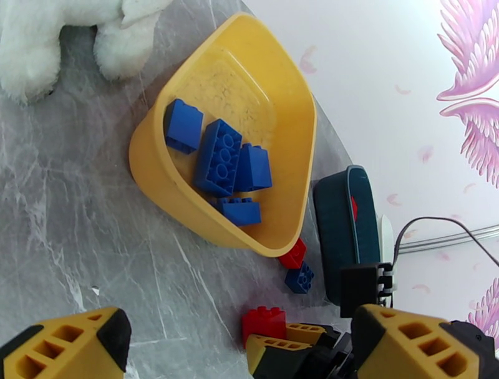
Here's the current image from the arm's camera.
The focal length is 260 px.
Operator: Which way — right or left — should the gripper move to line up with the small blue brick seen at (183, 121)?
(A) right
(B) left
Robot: B
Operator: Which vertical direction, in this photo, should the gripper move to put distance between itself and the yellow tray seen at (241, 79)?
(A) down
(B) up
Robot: A
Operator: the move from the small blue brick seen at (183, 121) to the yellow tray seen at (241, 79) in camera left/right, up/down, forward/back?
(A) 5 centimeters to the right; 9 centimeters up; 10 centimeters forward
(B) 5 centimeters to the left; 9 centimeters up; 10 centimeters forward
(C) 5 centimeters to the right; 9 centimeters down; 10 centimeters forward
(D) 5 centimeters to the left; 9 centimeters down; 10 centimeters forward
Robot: A
